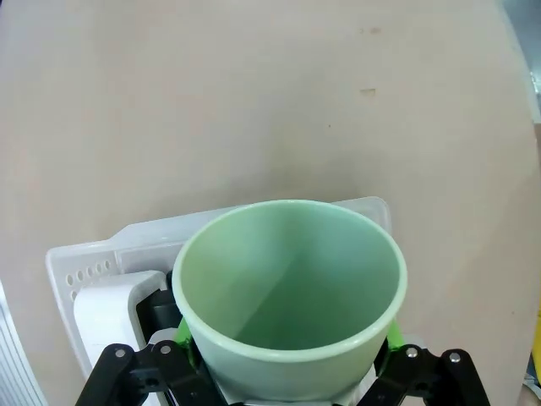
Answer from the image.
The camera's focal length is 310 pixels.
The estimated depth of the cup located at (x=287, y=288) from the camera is 0.131 m.
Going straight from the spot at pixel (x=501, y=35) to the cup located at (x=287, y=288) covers 0.288 m.
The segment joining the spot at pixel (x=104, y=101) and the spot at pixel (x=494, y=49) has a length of 0.360 m.
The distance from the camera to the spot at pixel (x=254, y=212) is 0.118 m.
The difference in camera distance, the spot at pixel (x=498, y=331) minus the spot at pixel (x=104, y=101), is -0.051 m.
